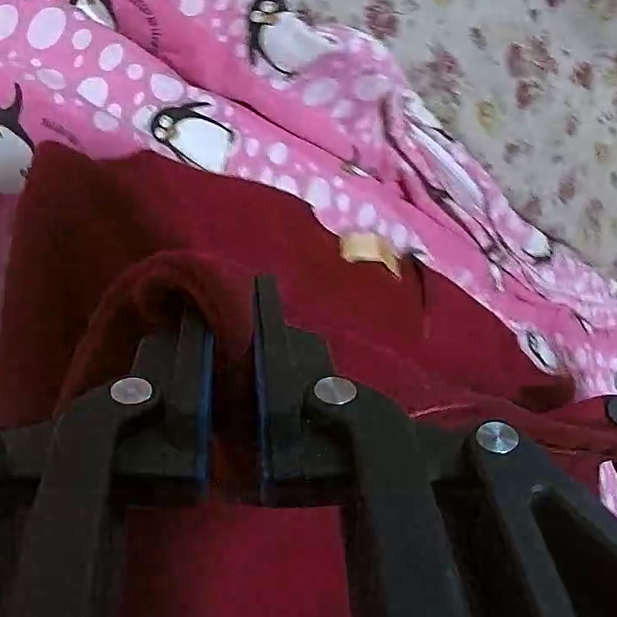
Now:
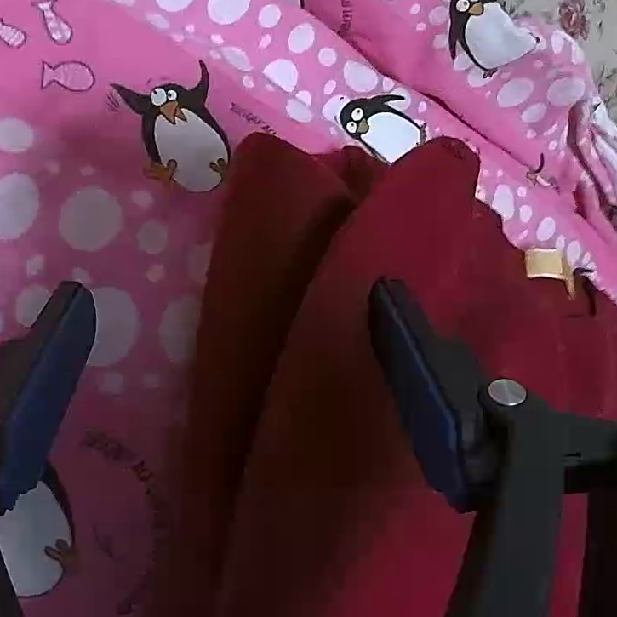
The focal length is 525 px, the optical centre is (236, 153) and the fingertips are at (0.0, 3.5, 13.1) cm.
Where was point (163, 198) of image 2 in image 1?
out of view
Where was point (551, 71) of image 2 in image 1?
[354, 70]
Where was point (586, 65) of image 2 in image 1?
[392, 61]
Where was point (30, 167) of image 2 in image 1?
out of view
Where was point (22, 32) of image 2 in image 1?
out of view
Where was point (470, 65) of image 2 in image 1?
[270, 70]
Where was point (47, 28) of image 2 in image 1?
out of view
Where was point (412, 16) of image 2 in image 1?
[214, 29]
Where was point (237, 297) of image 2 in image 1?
[34, 281]
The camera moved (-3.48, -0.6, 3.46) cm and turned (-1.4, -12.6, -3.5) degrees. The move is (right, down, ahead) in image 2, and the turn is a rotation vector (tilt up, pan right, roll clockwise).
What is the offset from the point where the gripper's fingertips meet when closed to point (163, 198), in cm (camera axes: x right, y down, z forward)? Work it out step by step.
Match in image 1: out of view, so can't triangulate
Depth ≈ 17.3 cm
Right of the camera = (x - centre x) * depth / focal length = (163 - 236) * 17.3 / 525 = -2.4 cm
Down from the camera = (y - centre y) * depth / focal length = (198 - 153) * 17.3 / 525 = 1.5 cm
From the fingertips = (right, down, depth) - fingertips = (-2.4, 1.5, 17.3) - (0.0, 3.5, 13.1) = (-2.4, -2.0, 4.2) cm
Is that point where the fingertips would close? no
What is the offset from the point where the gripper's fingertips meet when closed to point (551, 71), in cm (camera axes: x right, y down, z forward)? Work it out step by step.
Match in image 1: (354, 70)
Lens distortion: too large to triangulate
Depth ≈ 24.6 cm
Right of the camera ≈ 17.2 cm
Down from the camera ≈ -4.4 cm
From the fingertips = (right, down, depth) - fingertips = (17.2, -4.4, 24.6) - (0.0, 3.5, 13.1) = (17.2, -7.9, 11.5) cm
Is that point where the fingertips would close? no
